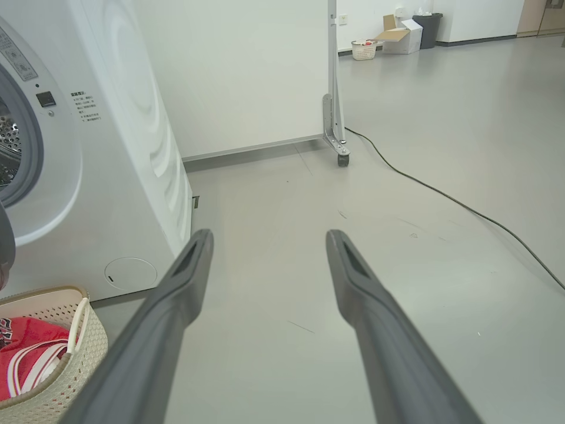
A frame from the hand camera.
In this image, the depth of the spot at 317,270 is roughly 75.1 centimetres.
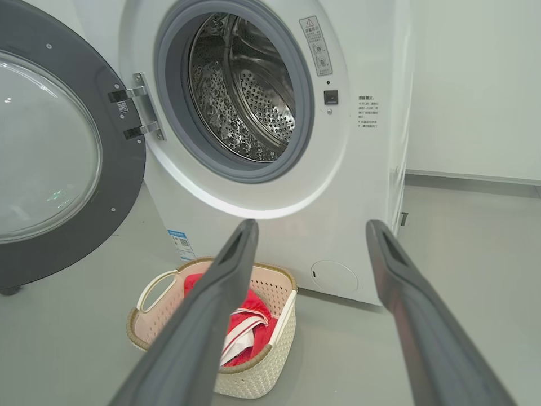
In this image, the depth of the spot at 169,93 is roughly 59.1 centimetres.
